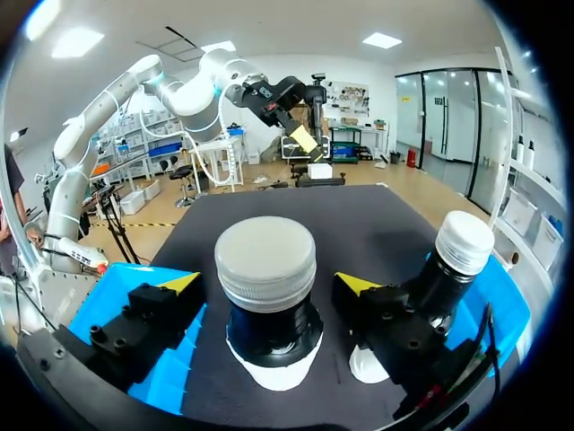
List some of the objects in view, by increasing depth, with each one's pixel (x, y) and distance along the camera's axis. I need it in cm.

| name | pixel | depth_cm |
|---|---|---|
| white box | [131, 204] | 214.7 |
| black stool | [181, 173] | 229.1 |
| white box | [315, 171] | 246.6 |
| white box | [153, 189] | 271.1 |
| metal shelving rack | [145, 167] | 301.3 |
| red fire extinguisher | [411, 161] | 356.4 |
| blue plastic bin | [172, 147] | 365.8 |
| white box | [253, 158] | 404.2 |

